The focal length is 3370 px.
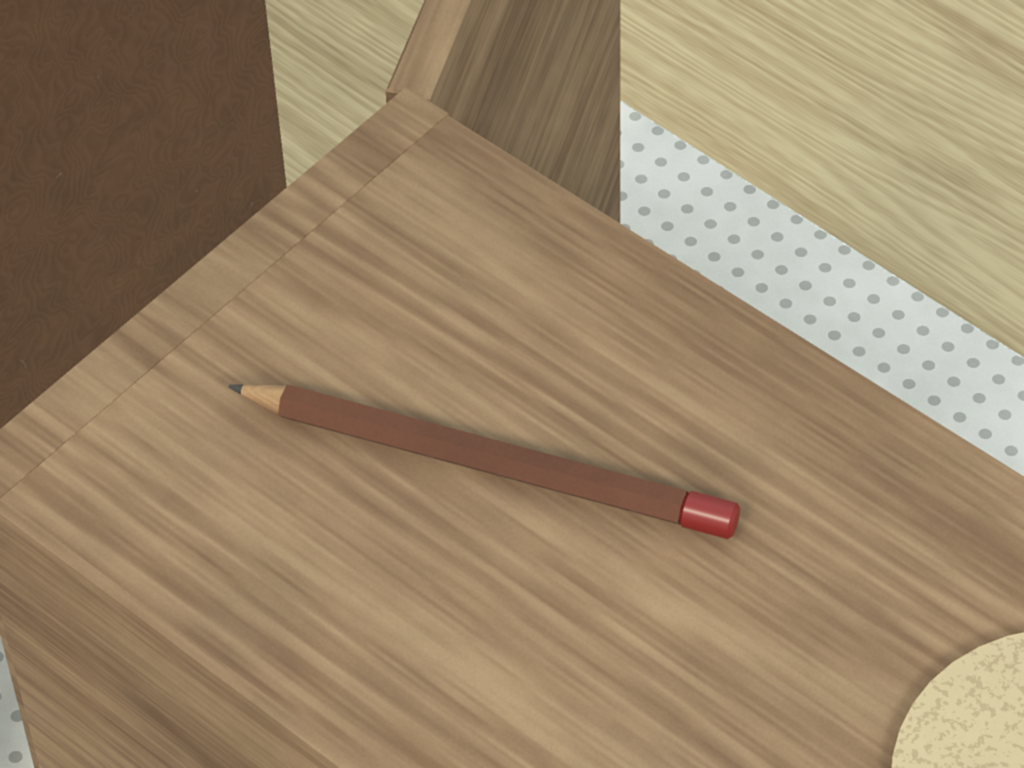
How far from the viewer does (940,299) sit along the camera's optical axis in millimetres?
2212

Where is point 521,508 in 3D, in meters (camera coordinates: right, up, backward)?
(0.003, -0.034, -0.922)

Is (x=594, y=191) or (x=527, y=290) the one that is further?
(x=594, y=191)

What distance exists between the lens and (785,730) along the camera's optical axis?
0.875 m

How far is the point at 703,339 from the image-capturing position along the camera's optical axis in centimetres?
95.7

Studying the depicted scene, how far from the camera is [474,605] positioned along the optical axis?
902mm

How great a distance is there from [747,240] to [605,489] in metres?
0.485

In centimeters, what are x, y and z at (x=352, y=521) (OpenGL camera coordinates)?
(-4.4, -3.8, -92.0)

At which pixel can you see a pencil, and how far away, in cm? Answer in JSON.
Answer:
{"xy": [499, 458], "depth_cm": 92.1}

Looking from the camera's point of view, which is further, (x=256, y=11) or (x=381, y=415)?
(x=256, y=11)

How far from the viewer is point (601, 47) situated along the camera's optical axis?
49.89 inches

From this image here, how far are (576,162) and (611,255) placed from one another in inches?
11.53

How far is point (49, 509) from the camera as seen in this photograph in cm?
92.5

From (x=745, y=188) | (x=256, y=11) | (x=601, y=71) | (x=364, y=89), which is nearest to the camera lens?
(x=601, y=71)

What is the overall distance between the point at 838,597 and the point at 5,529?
229 millimetres

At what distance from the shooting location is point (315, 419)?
93.4 cm

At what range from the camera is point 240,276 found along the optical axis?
0.975m

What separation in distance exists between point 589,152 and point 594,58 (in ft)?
0.145
